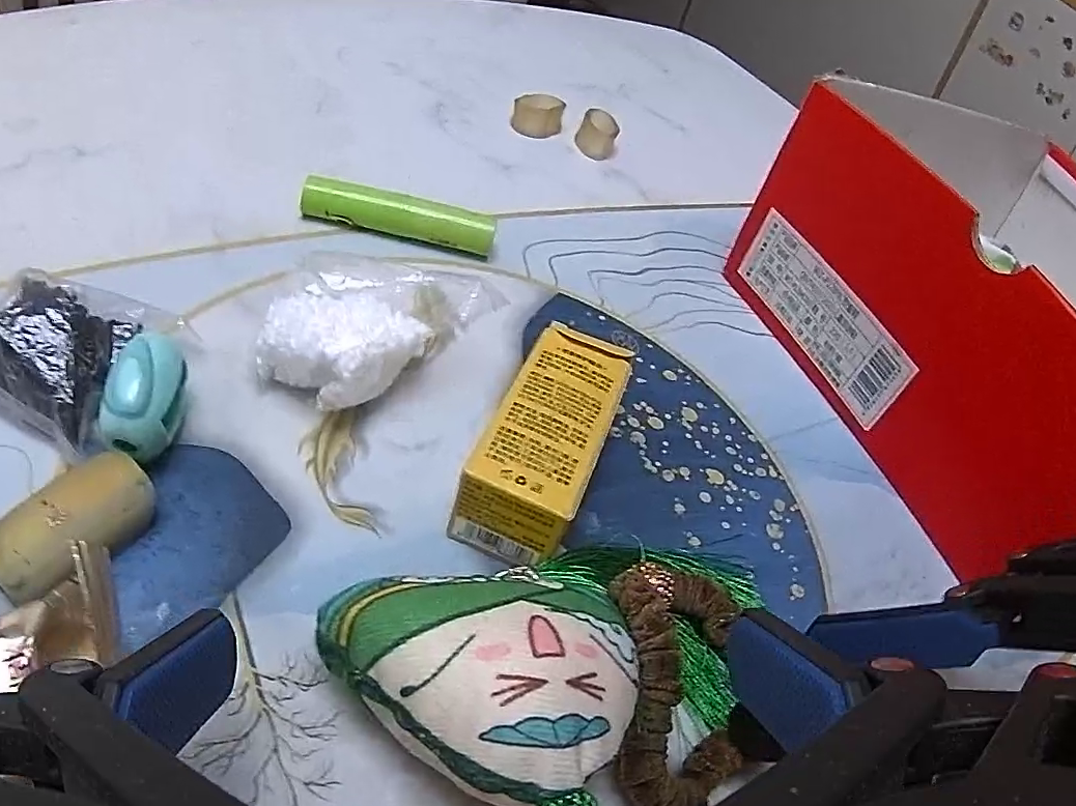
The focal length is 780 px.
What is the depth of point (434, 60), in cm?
44.6
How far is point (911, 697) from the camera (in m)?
0.08
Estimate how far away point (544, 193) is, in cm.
36.4
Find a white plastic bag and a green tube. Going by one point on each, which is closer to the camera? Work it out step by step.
White plastic bag: at (350, 322), depth ≈ 23.7 cm
Green tube: at (339, 201), depth ≈ 30.1 cm
Depths: 23.7 < 30.1
Closer: white plastic bag
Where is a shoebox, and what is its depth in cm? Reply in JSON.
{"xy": [961, 290], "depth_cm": 24.1}
